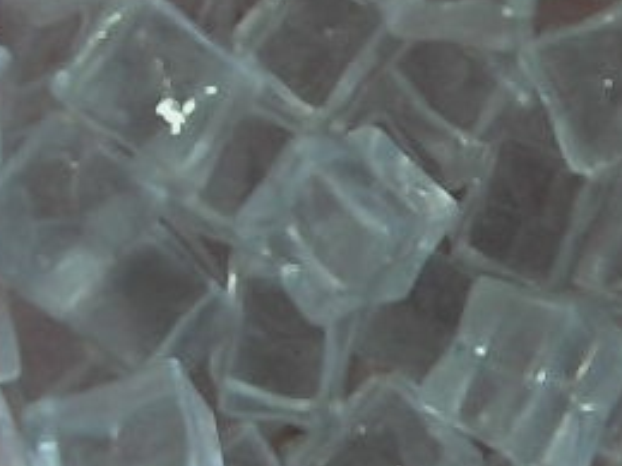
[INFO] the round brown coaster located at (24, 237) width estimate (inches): no round brown coaster visible
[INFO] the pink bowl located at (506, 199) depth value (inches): not in frame
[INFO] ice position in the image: (347, 217)
